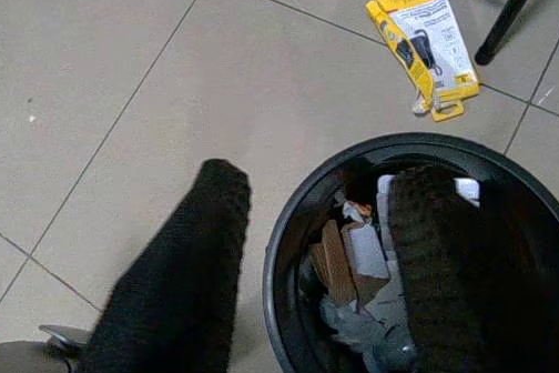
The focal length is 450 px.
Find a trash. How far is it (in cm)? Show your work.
Location: (413, 16)
Endpoints: (399, 61), (462, 38)
Span in the image = √((462 − 399)² + (61 − 38)²) = 67 px
Actual span ≈ 9.1 cm
Depth = focal length × actual span ÷ span in the image = 450 × 9.1 ÷ 67 = 61.1 cm
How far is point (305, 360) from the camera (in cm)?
38.1
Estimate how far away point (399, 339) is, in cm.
46.0
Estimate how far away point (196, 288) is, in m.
0.07
